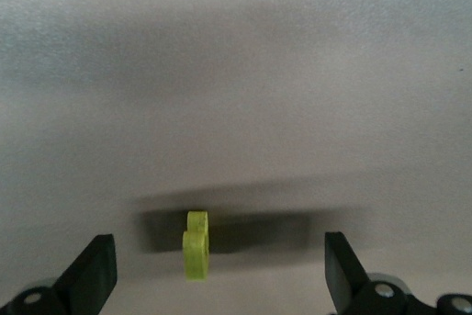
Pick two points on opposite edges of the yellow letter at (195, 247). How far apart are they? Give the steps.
Actual size ≈ 2.7 cm
Opposite edges: (194, 211), (196, 280)
Apparent size = √((196 − 194)² + (280 − 211)²) = 69 px
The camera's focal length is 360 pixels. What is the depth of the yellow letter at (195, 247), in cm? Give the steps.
Distance = focal length × actual size / apparent size = 360 × 2.7 / 69 = 14.1 cm
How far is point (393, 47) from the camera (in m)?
0.139
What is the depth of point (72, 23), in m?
0.136
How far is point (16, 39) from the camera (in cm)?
13.8
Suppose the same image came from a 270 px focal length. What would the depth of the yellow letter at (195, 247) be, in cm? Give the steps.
Distance = focal length × actual size / apparent size = 270 × 2.7 / 69 = 10.6 cm
